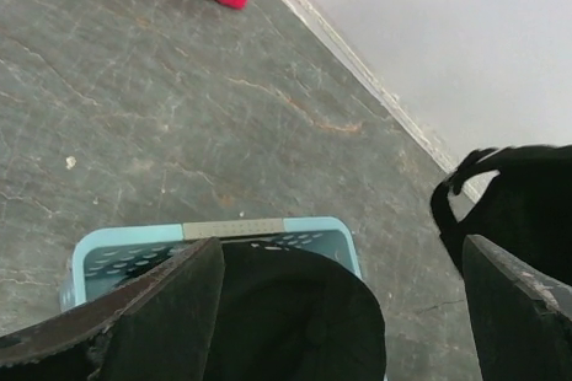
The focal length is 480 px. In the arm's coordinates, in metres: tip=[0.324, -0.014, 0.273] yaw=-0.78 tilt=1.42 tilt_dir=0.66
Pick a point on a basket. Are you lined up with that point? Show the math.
Basket: at (110, 255)
Going straight down, the gripper lands at: (92, 354)
Gap right in the image ~ -0.018 m (measured parallel to the ground, though from here the point appears right of the landing spot)
Gap up in the image ~ 0.050 m
Image right, in the arm's axes = (cos(yaw), sin(yaw)) = (cos(-0.78), sin(-0.78)) = (0.711, -0.703)
Image up, in the arm's axes = (-sin(yaw), cos(yaw)) = (0.703, 0.711)
Move = gap right * image right + gap up * image up = -0.018 * (0.711, -0.703) + 0.050 * (0.703, 0.711) = (0.022, 0.048) m
Goal = tip + move = (0.324, -0.014) + (0.022, 0.048) = (0.346, 0.034) m
Length of the move = sqrt(0.022**2 + 0.048**2) = 0.053 m
Lined up (within 0.02 m)? 0.053 >= 0.02, so no
